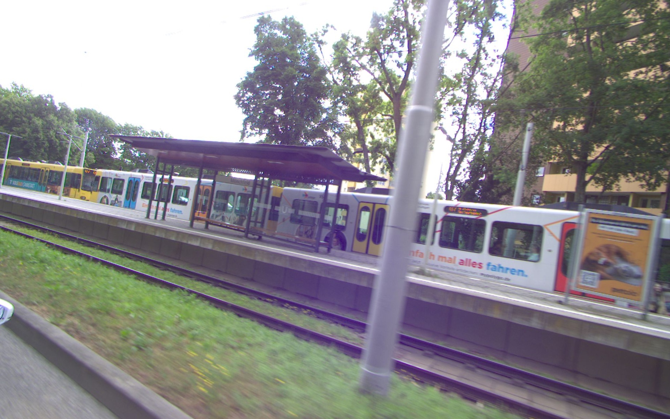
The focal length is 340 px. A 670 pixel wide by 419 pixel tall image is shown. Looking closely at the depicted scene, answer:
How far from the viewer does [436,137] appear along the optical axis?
3.63 m

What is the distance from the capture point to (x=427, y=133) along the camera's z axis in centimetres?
355

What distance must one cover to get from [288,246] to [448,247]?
636 centimetres

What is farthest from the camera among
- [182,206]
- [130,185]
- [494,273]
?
[130,185]

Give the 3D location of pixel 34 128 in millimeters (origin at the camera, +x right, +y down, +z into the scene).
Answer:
(-43628, -12595, 49747)

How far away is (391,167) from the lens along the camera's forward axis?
81.8 ft

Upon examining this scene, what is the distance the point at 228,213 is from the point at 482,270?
1312 centimetres

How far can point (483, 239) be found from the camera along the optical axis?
1161 centimetres

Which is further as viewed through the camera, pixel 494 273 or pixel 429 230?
pixel 494 273

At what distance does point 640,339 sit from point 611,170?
1975cm

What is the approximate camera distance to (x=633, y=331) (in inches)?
228

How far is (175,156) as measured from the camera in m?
15.5

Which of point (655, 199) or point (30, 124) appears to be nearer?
point (655, 199)

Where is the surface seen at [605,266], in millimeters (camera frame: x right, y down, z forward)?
(6072, 1043, 7763)

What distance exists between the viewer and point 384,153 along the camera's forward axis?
2536 cm

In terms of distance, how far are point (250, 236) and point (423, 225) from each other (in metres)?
12.3

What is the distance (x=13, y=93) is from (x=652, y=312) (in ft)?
280

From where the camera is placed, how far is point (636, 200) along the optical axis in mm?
27799

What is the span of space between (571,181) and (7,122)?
7194cm

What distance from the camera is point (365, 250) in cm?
1410

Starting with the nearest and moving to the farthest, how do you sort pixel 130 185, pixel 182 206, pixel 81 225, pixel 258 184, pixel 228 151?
pixel 228 151 < pixel 258 184 < pixel 81 225 < pixel 182 206 < pixel 130 185

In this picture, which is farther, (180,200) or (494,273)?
(180,200)

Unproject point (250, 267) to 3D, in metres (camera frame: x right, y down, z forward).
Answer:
(-2.71, 1.49, 10.90)
